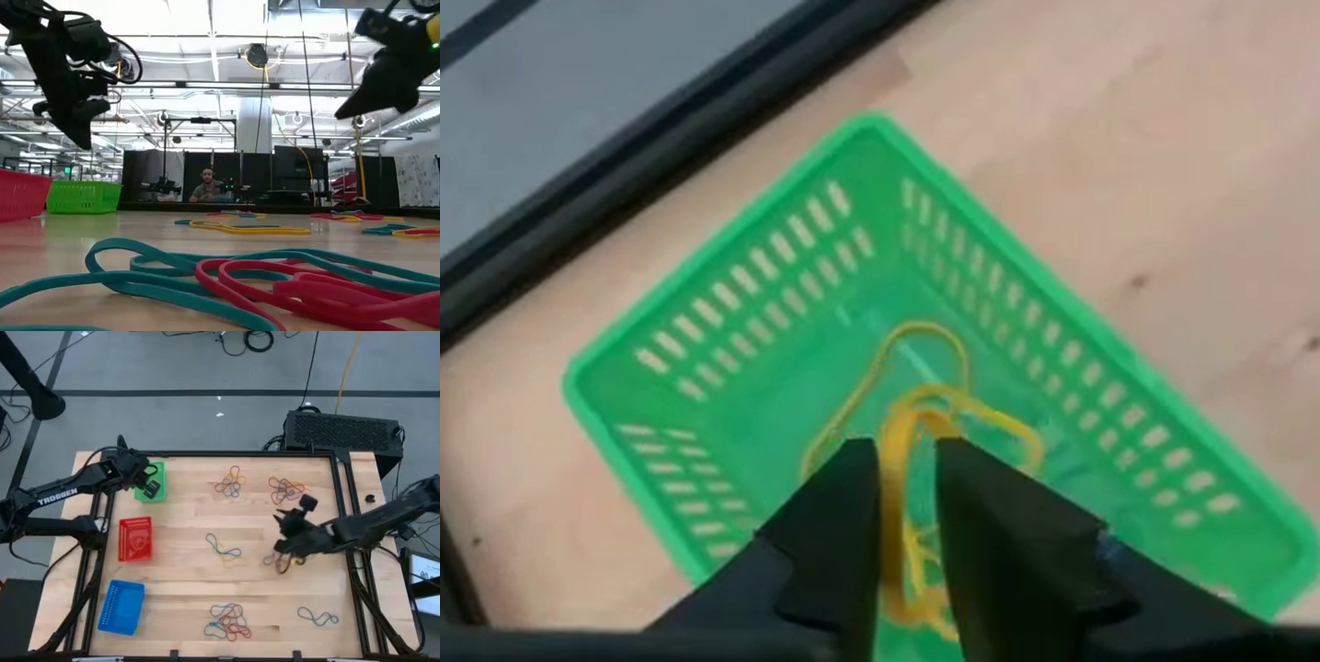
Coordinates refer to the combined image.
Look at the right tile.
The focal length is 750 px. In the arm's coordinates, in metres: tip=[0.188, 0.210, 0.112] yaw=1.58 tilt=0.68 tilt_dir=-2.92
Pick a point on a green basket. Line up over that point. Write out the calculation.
Green basket: pixel (696, 359)
Going straight down, the gripper lands at: (940, 542)
Gap right in the image ≈ -0.069 m
Gap up in the image ≈ 0.052 m
Image right, in the arm's axes = (cos(yaw), sin(yaw)) = (cos(1.58), sin(1.58)) = (-0.009, 1.000)
Image up, in the arm's axes = (-sin(yaw), cos(yaw)) = (-1.000, -0.009)
Move = gap right × image right + gap up × image up = -0.069 × (-0.009, 1.000) + 0.052 × (-1.000, -0.009) = (-0.051, -0.069) m
Goal = tip + move = (0.188, 0.210) + (-0.051, -0.069) = (0.137, 0.141) m
Distance to move = √((-0.051)² + (-0.069)²) = 0.086 m
Lined up before the move (within 0.02 m)? 0.086 ≥ 0.02, so no
